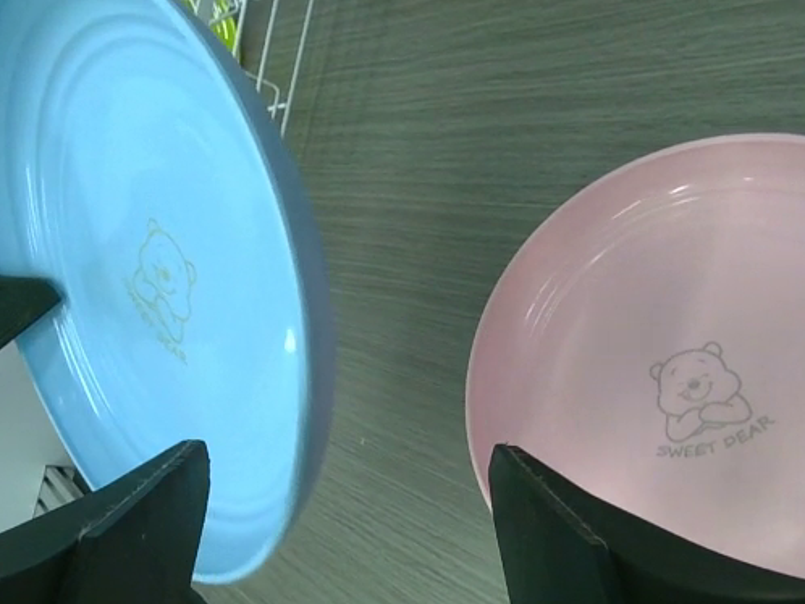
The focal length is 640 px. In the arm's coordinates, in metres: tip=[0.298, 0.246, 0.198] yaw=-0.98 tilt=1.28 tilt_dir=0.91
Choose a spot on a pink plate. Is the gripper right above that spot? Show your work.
Pink plate: at (673, 341)
Going straight down, the gripper lands at: (648, 501)
Gap right in the image ≈ 0.018 m
Gap up in the image ≈ 0.067 m
Image right, in the arm's axes = (cos(yaw), sin(yaw)) = (cos(-0.98), sin(-0.98)) = (0.557, -0.830)
Image up, in the arm's axes = (-sin(yaw), cos(yaw)) = (0.830, 0.557)
Move = gap right · image right + gap up · image up = 0.018 · (0.557, -0.830) + 0.067 · (0.830, 0.557) = (0.066, 0.022) m
Goal = tip + move = (0.298, 0.246) + (0.066, 0.022) = (0.364, 0.268) m
Length of the move = √(0.066² + 0.022²) = 0.070 m
Lined up (within 0.02 m)? 0.070 ≥ 0.02, so no
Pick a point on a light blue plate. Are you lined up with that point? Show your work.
Light blue plate: at (134, 175)
Going straight down, the gripper lands at: (648, 501)
Gap right in the image ≈ -0.077 m
Gap up in the image ≈ 0.100 m
Image right, in the arm's axes = (cos(yaw), sin(yaw)) = (cos(-0.98), sin(-0.98)) = (0.557, -0.830)
Image up, in the arm's axes = (-sin(yaw), cos(yaw)) = (0.830, 0.557)
Move = gap right · image right + gap up · image up = -0.077 · (0.557, -0.830) + 0.100 · (0.830, 0.557) = (0.040, 0.120) m
Goal = tip + move = (0.298, 0.246) + (0.040, 0.120) = (0.338, 0.366) m
Length of the move = √(0.040² + 0.120²) = 0.126 m
Lined up (within 0.02 m)? 0.126 ≥ 0.02, so no
